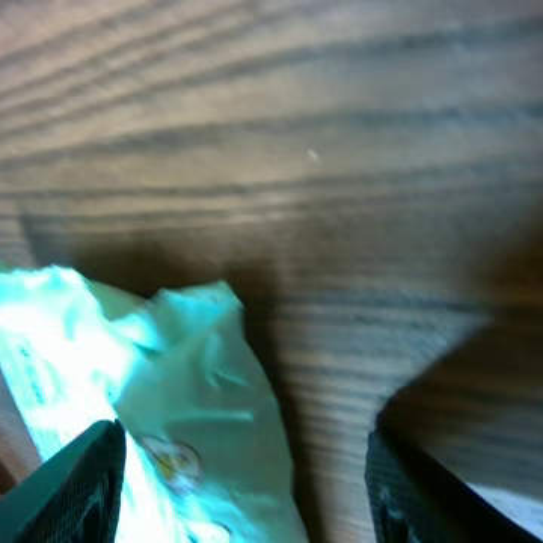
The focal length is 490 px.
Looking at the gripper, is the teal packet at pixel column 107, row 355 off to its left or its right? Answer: Left, that's it.
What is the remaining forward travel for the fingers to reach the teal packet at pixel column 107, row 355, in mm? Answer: 7mm forward.
